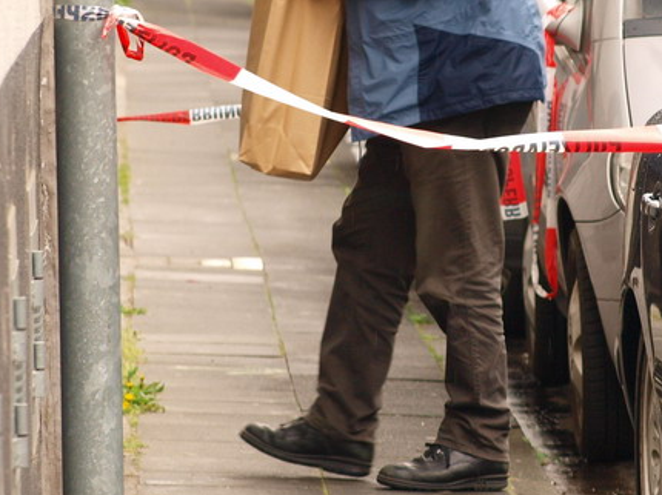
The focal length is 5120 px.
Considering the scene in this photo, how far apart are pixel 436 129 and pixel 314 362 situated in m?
3.96

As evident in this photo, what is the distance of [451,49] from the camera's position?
42.2 feet

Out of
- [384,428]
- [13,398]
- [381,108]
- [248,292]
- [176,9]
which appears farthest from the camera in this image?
[176,9]

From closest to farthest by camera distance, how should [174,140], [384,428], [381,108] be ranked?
[381,108], [384,428], [174,140]

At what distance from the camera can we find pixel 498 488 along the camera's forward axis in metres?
13.6

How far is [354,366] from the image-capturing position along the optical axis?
13392 mm

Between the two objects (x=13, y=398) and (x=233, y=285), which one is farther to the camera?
(x=233, y=285)

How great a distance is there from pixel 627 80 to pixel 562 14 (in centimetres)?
89

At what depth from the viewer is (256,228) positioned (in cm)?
2298

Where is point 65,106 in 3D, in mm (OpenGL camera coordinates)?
(-485, 257, -9369)

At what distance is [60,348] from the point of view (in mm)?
9487

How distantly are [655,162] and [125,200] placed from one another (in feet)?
40.8

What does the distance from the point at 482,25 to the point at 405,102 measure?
30 cm

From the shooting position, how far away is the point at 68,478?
9.44m

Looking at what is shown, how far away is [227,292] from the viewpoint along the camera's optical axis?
19.5 meters

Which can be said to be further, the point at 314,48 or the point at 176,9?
the point at 176,9

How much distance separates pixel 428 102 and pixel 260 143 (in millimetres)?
434

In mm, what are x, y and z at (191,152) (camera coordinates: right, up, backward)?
(-759, 516, -27925)

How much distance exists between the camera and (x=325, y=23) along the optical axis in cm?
1304

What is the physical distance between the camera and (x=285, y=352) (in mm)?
17157

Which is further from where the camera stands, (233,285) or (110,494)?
(233,285)

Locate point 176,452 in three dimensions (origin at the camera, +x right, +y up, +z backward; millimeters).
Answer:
(-422, -560, -13993)

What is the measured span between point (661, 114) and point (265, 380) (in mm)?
3228
